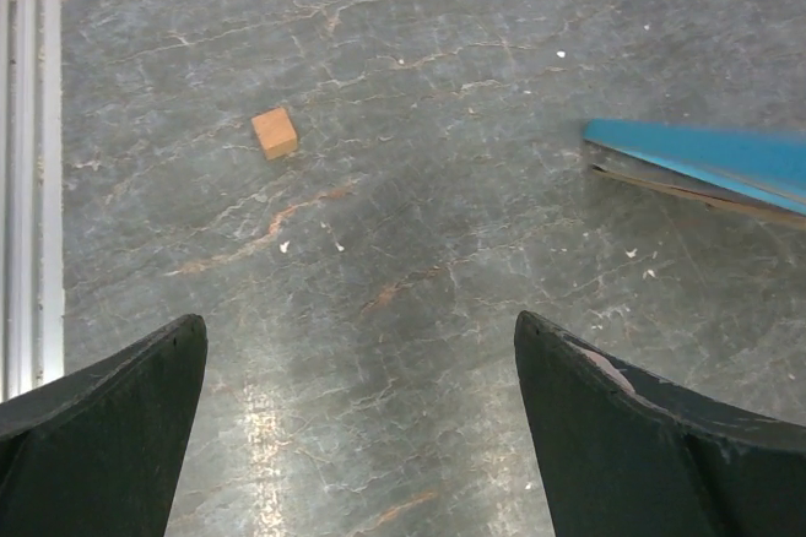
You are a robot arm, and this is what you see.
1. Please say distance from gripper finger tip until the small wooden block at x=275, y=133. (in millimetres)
325 mm
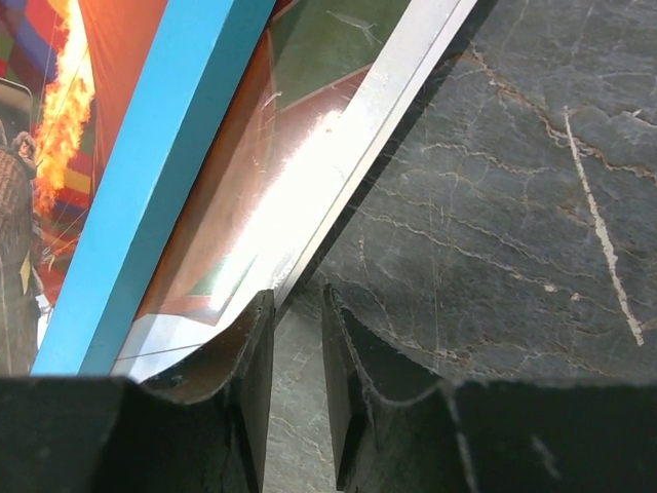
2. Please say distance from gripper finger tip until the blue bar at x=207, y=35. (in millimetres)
84 mm
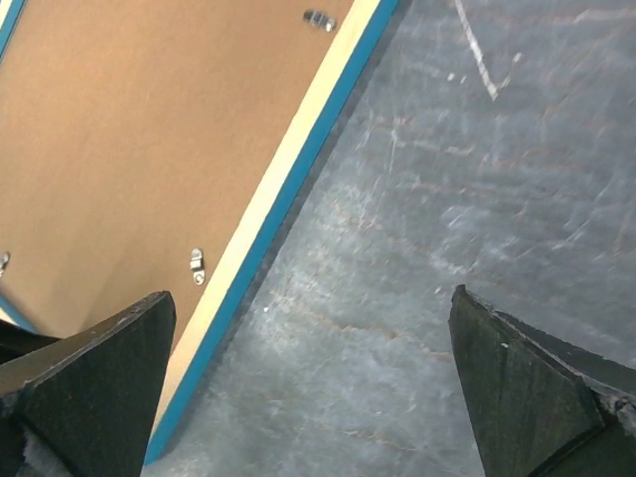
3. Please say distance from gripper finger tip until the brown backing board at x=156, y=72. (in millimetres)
268 mm
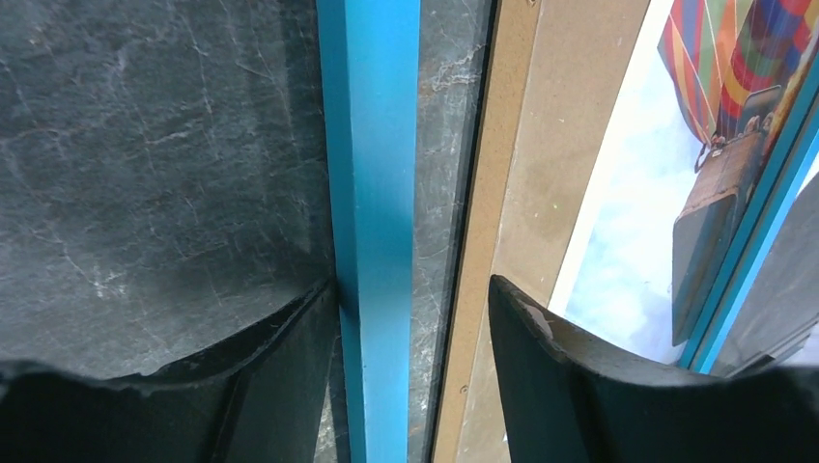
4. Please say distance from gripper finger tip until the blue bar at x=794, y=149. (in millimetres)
294 mm
